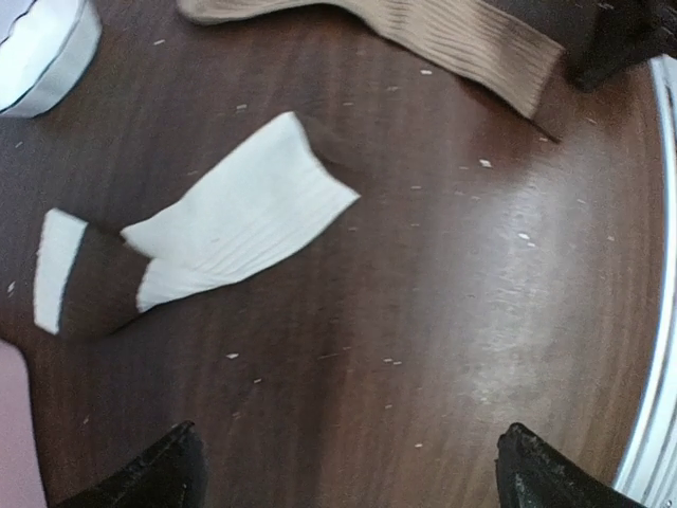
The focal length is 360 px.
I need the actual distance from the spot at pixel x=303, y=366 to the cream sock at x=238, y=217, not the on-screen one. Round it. Around 4 inches, point to point.
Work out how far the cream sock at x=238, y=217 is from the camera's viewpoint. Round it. 8 inches from the camera.
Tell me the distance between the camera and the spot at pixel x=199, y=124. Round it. The camera is 9 inches from the spot at pixel x=199, y=124.
